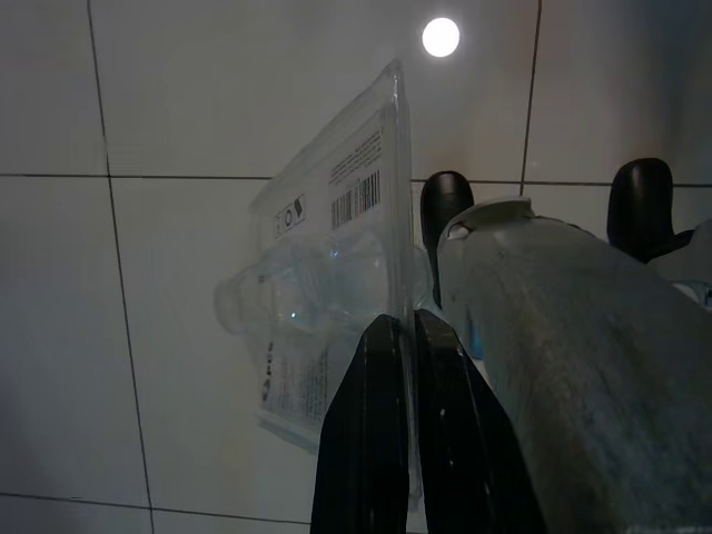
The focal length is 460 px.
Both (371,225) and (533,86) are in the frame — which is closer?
(371,225)

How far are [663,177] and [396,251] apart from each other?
629 mm

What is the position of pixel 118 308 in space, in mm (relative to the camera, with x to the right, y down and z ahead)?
(-391, 70, 731)

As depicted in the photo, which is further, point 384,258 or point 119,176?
point 119,176

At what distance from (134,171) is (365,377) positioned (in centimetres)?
69.7

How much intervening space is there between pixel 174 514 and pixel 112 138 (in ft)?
2.207

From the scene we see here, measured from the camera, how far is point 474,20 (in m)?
0.574

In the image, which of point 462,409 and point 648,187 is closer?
point 462,409

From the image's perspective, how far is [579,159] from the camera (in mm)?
615

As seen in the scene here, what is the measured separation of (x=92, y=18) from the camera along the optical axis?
0.618 meters

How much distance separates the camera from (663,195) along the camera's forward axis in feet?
1.944

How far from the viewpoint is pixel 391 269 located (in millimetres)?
113

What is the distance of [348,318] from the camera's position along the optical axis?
0.161m

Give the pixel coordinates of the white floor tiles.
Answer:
(200, 100)

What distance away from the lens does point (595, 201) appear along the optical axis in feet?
2.067

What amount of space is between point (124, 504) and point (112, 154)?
637 millimetres

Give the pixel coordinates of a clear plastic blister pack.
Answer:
[324, 278]

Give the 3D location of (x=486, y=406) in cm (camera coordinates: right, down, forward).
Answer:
(2.1, 2.3, 7.4)

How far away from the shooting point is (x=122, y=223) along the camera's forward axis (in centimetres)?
69.6
